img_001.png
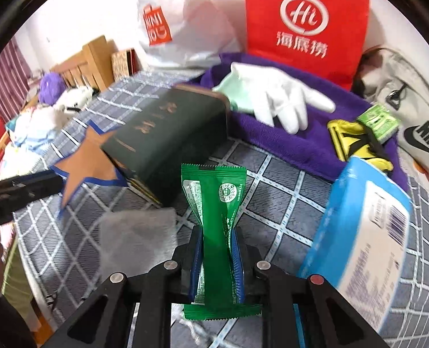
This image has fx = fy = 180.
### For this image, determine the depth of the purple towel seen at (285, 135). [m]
about 0.167 metres

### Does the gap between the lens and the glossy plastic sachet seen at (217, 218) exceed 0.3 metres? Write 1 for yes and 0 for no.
0

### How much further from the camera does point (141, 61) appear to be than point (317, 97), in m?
about 0.431 metres

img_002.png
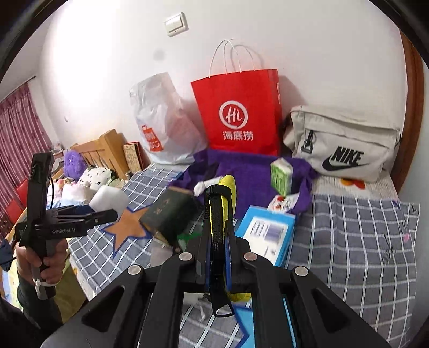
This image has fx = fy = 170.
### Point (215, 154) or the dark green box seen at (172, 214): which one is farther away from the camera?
point (215, 154)

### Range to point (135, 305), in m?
about 0.043 metres

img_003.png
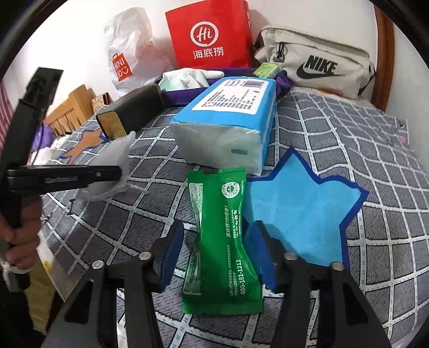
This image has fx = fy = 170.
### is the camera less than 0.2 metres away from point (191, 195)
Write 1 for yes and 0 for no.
1

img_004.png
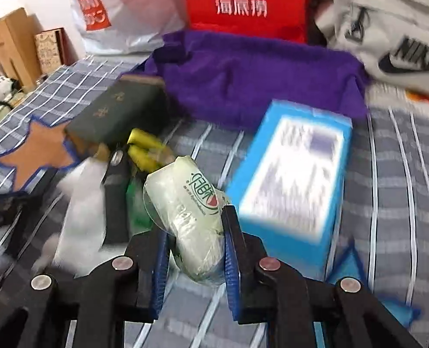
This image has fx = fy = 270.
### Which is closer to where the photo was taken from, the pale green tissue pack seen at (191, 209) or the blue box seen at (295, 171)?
the pale green tissue pack

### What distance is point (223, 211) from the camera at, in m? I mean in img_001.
about 0.122 metres

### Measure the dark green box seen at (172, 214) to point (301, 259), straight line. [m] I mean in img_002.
about 0.268 metres

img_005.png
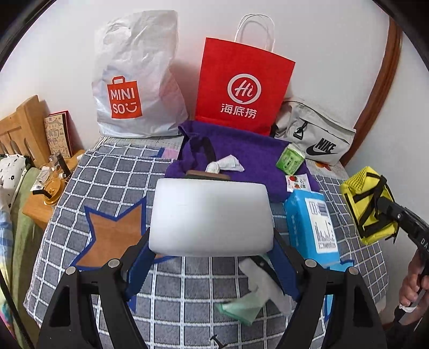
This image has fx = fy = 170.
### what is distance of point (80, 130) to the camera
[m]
about 0.518 metres

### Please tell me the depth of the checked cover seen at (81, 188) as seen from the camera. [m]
about 0.270 metres

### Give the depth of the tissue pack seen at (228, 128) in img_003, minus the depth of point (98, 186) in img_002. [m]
-0.908 metres

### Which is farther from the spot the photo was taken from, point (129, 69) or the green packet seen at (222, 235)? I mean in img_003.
point (129, 69)

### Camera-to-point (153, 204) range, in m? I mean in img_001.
about 0.173 metres

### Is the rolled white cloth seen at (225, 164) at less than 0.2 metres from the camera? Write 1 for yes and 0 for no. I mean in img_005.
0

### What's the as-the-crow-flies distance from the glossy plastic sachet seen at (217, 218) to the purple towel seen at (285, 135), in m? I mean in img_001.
about 0.110 metres

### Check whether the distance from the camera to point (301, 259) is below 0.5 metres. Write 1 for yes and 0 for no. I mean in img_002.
1

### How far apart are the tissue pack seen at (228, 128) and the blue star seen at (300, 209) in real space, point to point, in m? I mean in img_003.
about 0.089 metres

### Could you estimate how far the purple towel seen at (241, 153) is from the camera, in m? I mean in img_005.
about 0.426 metres

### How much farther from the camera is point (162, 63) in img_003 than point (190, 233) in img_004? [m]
0.302 metres

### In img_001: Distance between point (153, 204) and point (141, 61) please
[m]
about 0.740 metres

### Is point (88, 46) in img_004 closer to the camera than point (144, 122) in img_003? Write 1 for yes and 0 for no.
0

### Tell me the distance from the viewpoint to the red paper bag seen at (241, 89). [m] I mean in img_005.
about 0.356 metres

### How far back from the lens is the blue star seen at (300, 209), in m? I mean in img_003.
about 0.124 metres

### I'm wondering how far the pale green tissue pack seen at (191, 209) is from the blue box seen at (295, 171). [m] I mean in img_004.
about 0.124 metres

